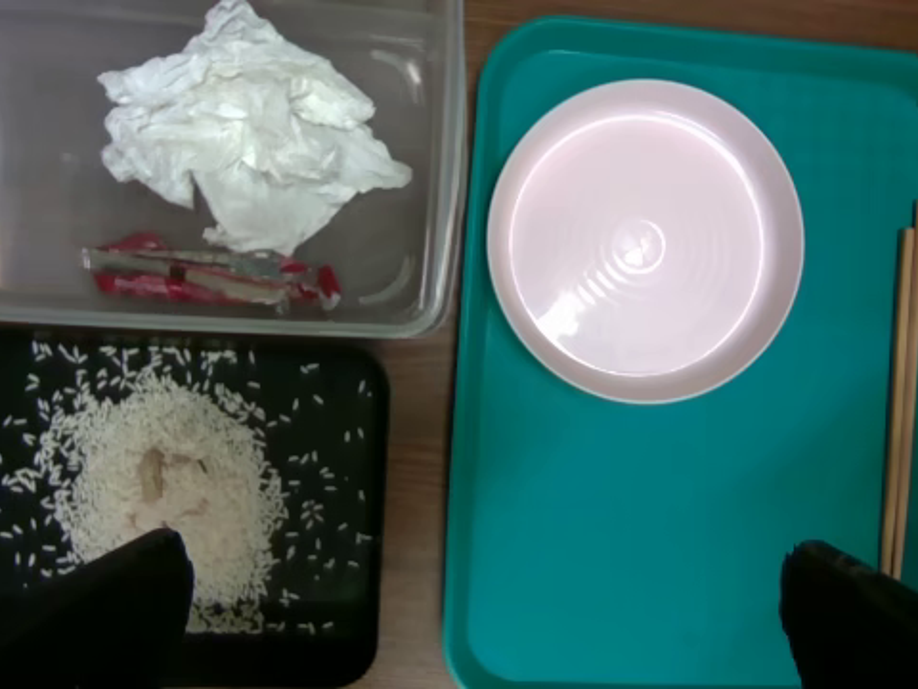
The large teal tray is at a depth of 38.2 cm.
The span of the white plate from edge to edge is 18.7 cm.
